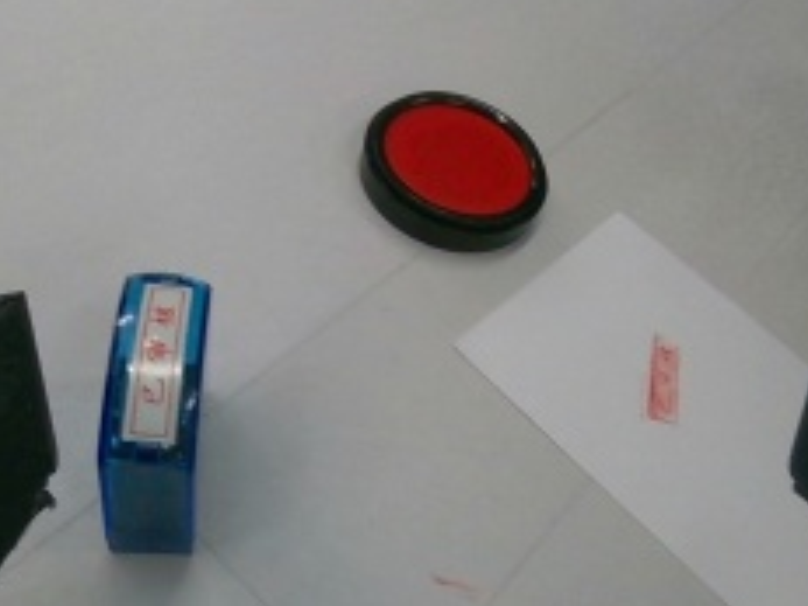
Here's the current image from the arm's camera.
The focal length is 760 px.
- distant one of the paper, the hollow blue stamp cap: the paper
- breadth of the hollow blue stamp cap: 1.9 cm
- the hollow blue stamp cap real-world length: 6.6 cm
